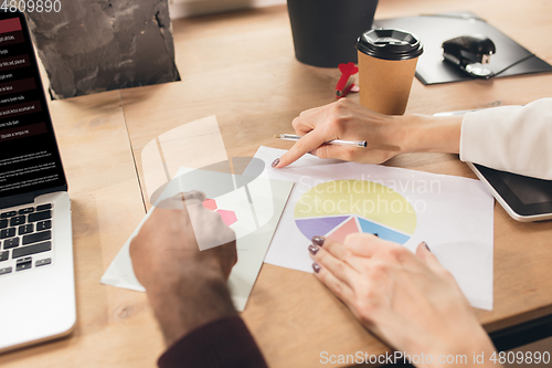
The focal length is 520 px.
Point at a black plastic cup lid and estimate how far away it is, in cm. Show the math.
Location: (390, 44)
Opposite edges: (357, 41), (423, 48)
Size in pixels = √((423 − 357)² + (48 − 41)²) = 66 px
True size ≈ 8.8 cm
Distance from the camera = focal length × true size / size in pixels = 520 × 8.8 / 66 = 69.3 cm
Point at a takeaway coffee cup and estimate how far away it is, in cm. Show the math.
Location: (386, 69)
Opposite edges: (382, 113), (391, 29)
Size in pixels = √((391 − 382)² + (113 − 29)²) = 84 px
True size ≈ 11.3 cm
Distance from the camera = focal length × true size / size in pixels = 520 × 11.3 / 84 = 70.0 cm
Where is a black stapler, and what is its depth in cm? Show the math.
Location: (470, 54)
Opposite edges: (443, 43), (488, 61)
Size in pixels = √((488 − 443)² + (61 − 43)²) = 48 px
True size ≈ 7.7 cm
Distance from the camera = focal length × true size / size in pixels = 520 × 7.7 / 48 = 83.4 cm
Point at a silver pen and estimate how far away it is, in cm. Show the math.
Location: (328, 143)
Opposite edges: (274, 136), (367, 145)
Size in pixels = √((367 − 274)² + (145 − 136)²) = 93 px
True size ≈ 11.3 cm
Distance from the camera = focal length × true size / size in pixels = 520 × 11.3 / 93 = 63.2 cm
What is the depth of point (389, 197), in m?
0.604
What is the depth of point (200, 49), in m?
0.936
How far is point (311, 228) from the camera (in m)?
0.570
